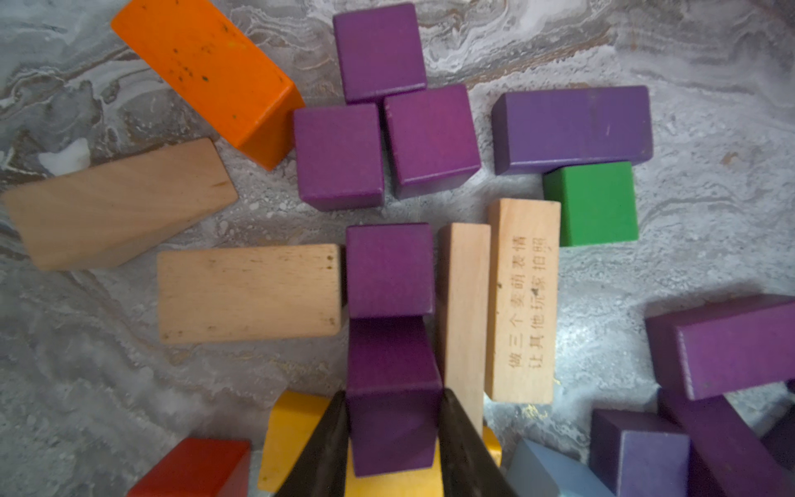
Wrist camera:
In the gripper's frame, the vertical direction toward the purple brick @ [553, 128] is up.
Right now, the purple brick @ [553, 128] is 4.5 in from the gripper tips.
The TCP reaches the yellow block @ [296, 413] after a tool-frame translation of 1.5 in left, 0.5 in down and 0.2 in forward.
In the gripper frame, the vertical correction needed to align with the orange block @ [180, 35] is 4.1 in up.
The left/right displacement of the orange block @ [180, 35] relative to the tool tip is 2.9 in left.
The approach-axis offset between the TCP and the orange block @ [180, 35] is 2.0 in.
